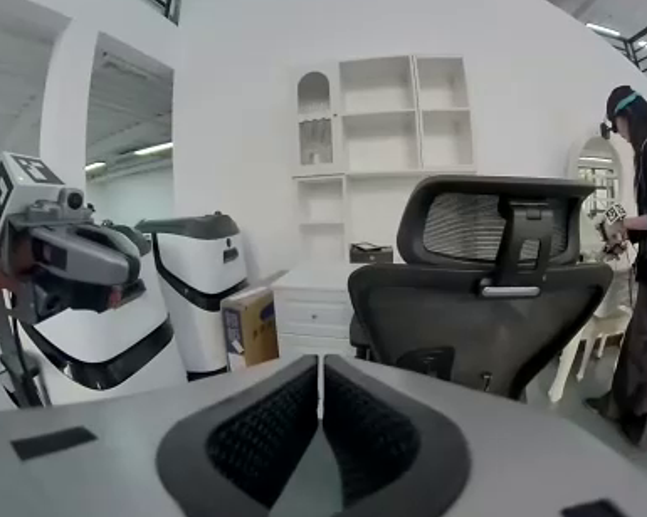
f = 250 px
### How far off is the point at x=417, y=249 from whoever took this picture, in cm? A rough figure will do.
41 centimeters or so.

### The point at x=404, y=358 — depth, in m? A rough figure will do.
Roughly 0.58 meters.

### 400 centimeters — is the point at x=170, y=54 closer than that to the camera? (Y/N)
Y

